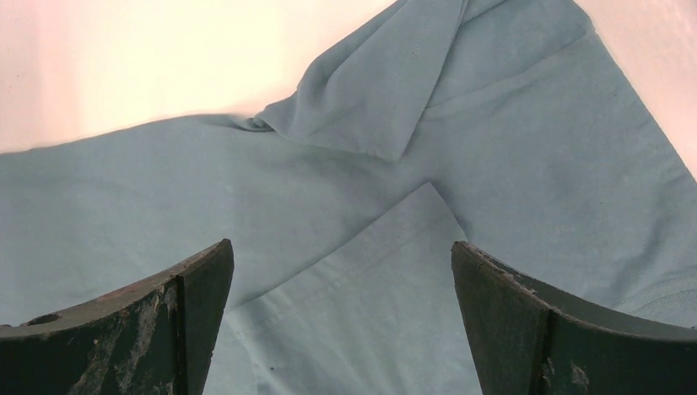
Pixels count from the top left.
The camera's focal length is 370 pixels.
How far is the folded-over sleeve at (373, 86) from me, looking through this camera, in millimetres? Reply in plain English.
Along the camera's viewing axis, the folded-over sleeve at (373, 86) is 257 millimetres out.

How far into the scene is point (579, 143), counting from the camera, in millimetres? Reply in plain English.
From the lens, point (579, 143) is about 220 millimetres away.

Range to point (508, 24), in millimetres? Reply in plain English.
The z-distance from the camera to point (508, 24) is 234 millimetres.

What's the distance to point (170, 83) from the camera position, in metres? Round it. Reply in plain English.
The depth of point (170, 83) is 0.31 metres.

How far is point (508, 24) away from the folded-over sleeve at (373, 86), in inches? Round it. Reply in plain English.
The vector from point (508, 24) to the folded-over sleeve at (373, 86) has a length of 4 inches.

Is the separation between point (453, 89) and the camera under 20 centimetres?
no

